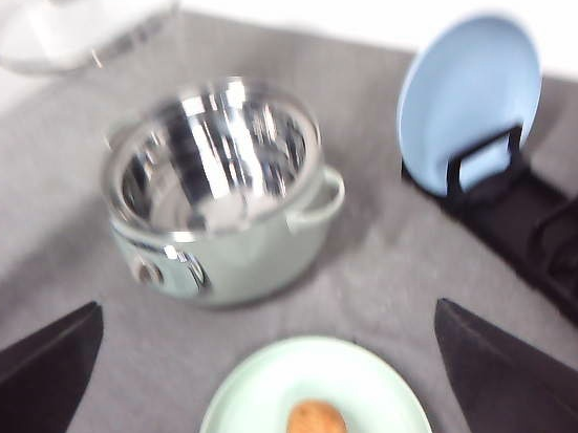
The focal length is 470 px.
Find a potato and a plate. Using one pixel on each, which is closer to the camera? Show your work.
Potato: pixel (317, 430), depth ≈ 38.4 cm
Plate: pixel (243, 402), depth ≈ 44.9 cm
Depths: 38.4 < 44.9
Closer: potato
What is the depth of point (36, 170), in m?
0.76
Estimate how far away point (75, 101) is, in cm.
87.9
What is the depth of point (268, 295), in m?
0.54
